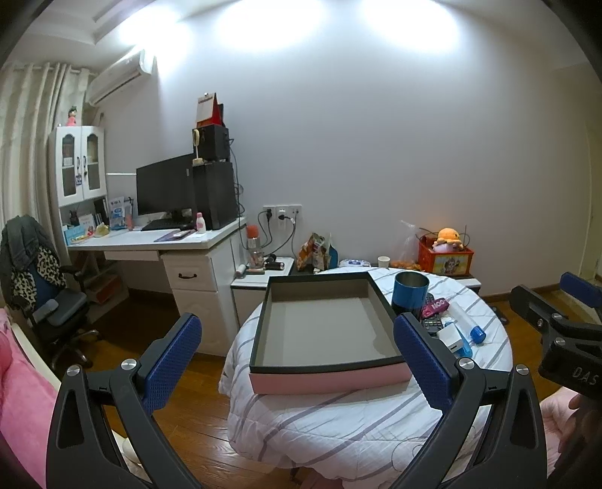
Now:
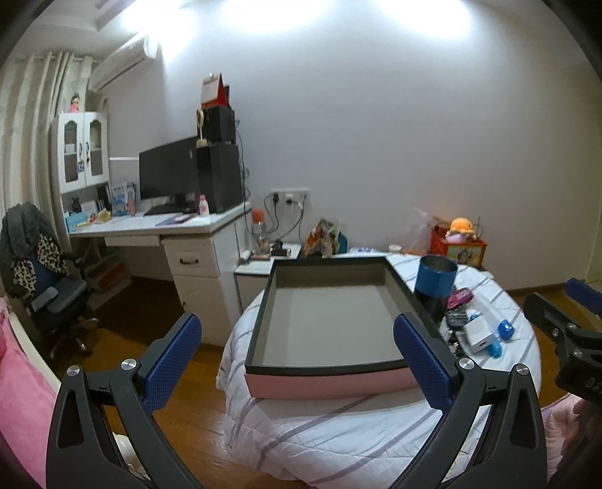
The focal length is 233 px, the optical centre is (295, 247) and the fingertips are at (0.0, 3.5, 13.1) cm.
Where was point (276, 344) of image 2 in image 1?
[273, 349]
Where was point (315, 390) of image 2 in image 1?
[306, 386]
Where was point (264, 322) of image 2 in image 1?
[263, 331]
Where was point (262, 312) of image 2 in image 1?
[261, 322]
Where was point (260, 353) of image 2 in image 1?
[260, 356]
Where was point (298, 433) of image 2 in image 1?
[293, 421]
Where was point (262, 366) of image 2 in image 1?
[263, 366]
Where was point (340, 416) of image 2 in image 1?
[327, 407]
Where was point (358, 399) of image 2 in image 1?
[342, 393]
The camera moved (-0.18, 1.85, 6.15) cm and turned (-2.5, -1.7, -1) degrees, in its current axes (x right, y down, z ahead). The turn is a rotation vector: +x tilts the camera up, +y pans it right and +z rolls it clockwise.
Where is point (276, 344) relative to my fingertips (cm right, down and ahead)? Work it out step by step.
Match in image 1: (273, 349)
Lens distortion: small
Corrected for the turn = (273, 349) rotated by (2.5, 1.7, 1) degrees = (279, 337)
Shift in y = 337 - 344 = -7 px, too small to triangulate
Depth ≈ 31.0 cm
Right of the camera ≈ -2.6 cm
Down from the camera ≈ 13.9 cm
Offset = (right, down, depth) - fingertips = (-2.6, 13.9, 31.0) - (0.0, 3.5, 13.1) = (-2.6, 10.4, 17.9) cm
Between the fingers? no
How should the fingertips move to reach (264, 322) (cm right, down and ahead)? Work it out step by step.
Match in image 1: (263, 331)
Lens distortion: small
Corrected for the turn = (263, 331) rotated by (2.5, 1.7, 1) degrees = (269, 319)
Shift in x = 269 - 264 = 5 px, too small to triangulate
Depth ≈ 31.6 cm
Right of the camera ≈ -4.4 cm
Down from the camera ≈ 10.7 cm
Offset = (right, down, depth) - fingertips = (-4.4, 10.7, 31.6) - (0.0, 3.5, 13.1) = (-4.4, 7.2, 18.5) cm
Between the fingers? no
